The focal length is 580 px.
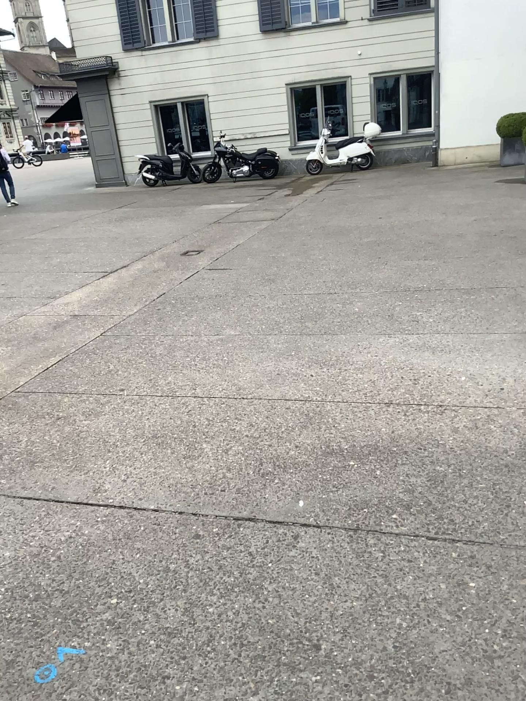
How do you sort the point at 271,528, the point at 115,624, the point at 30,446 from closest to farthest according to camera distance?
1. the point at 115,624
2. the point at 271,528
3. the point at 30,446

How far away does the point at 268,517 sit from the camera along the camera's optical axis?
8.05 ft

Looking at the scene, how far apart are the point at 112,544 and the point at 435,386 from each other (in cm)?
199

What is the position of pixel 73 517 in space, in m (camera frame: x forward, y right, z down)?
(2.62, -0.85, 0.79)

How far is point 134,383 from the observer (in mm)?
3957

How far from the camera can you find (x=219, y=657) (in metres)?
1.84

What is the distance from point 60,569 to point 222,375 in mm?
1816

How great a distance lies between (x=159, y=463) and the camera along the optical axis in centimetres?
297

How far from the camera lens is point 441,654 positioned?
5.74ft

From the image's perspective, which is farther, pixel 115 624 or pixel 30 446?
pixel 30 446

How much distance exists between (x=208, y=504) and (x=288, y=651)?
0.87m

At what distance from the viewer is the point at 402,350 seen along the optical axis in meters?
3.96

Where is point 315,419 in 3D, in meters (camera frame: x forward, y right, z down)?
(3.20, 0.29, 0.42)

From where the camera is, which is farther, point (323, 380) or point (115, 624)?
point (323, 380)

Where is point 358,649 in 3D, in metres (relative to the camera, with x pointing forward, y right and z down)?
(1.80, 0.30, 0.95)

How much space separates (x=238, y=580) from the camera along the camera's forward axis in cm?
214

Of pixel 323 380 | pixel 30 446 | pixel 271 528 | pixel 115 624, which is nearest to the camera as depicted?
pixel 115 624

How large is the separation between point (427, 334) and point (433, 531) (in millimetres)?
2153

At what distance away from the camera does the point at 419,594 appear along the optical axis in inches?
77.4

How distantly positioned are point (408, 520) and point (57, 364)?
3.08 metres

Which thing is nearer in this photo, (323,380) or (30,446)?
(30,446)

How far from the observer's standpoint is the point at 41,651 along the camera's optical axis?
1.95 meters

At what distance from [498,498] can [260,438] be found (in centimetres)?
120
